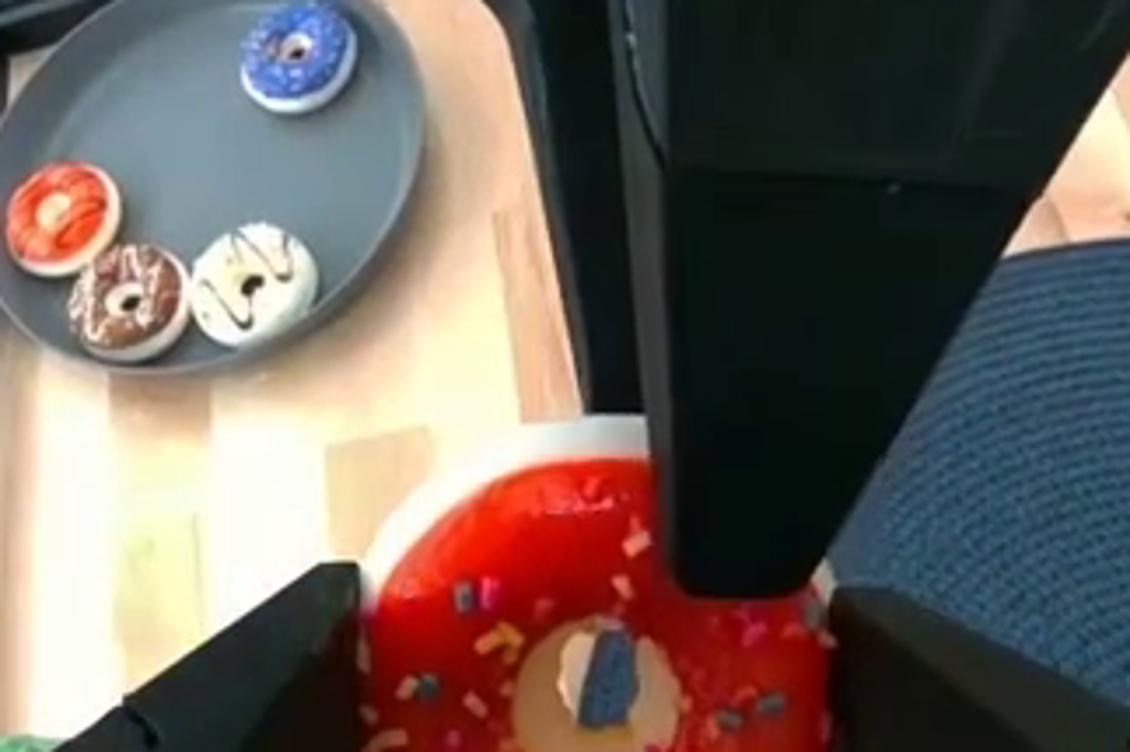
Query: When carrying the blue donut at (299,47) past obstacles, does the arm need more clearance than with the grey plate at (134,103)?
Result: no
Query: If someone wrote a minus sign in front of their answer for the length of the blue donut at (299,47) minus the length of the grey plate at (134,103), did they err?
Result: no
